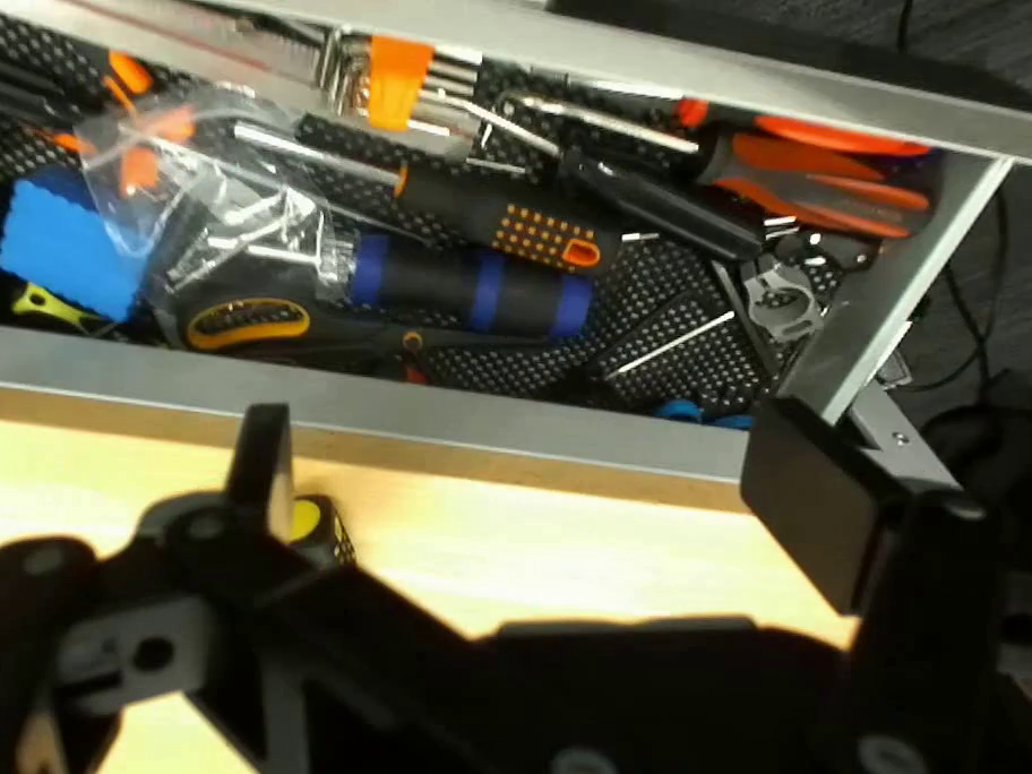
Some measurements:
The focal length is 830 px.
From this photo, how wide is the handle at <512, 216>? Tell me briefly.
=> The handle at <512, 216> has a width of 3.7 centimeters.
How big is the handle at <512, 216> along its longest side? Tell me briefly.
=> In the real world, the longest dimension of the handle at <512, 216> is about 12.4 centimeters.
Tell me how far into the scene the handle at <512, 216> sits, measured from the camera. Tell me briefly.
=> Looking through the camera, the handle at <512, 216> is about 43.7 centimeters away.
